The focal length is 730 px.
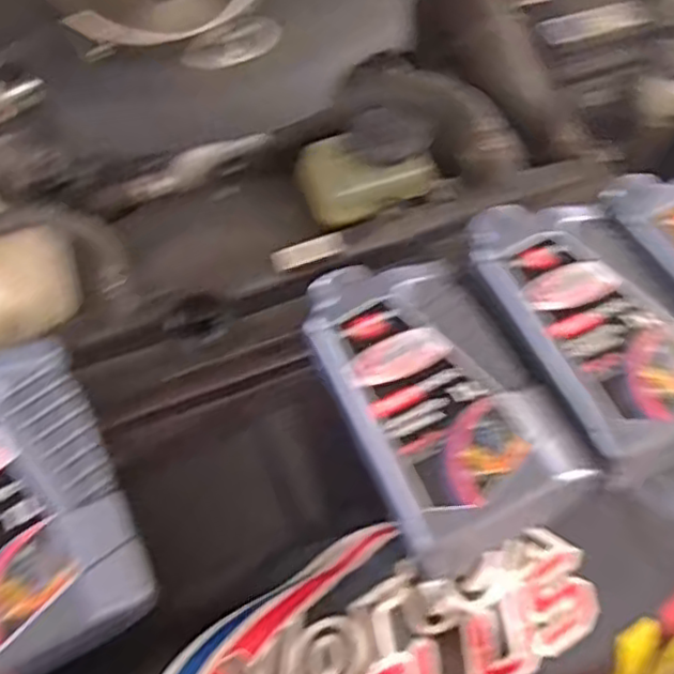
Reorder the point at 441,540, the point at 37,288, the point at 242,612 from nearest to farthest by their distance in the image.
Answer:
the point at 441,540, the point at 242,612, the point at 37,288

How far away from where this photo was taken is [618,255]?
523mm

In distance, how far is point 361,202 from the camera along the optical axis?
637 millimetres

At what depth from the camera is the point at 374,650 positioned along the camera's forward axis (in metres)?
0.460

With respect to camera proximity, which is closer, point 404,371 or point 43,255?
point 404,371

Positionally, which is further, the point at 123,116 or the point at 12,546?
the point at 123,116

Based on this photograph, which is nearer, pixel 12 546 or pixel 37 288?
pixel 12 546

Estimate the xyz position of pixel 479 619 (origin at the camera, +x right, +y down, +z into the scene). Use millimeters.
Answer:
(88, 171, 463)

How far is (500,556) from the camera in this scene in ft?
1.562

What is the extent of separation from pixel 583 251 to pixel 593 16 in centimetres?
37.8

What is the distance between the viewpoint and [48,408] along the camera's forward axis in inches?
20.42

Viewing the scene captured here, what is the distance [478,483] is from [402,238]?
0.782 feet

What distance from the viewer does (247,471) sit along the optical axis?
1.782ft

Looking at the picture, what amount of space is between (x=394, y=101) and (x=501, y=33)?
0.126 metres

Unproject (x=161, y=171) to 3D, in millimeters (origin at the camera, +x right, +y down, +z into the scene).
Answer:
(-173, -164, 730)

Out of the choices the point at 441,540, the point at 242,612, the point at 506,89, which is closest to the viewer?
the point at 441,540

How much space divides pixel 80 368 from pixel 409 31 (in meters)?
0.421

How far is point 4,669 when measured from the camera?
433mm

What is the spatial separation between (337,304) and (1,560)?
251 mm

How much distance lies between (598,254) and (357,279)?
0.178 m

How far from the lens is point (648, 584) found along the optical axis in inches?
19.35

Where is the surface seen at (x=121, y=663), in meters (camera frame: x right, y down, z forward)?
(-0.131, 0.199, 0.492)

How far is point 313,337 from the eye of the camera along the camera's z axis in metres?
0.515
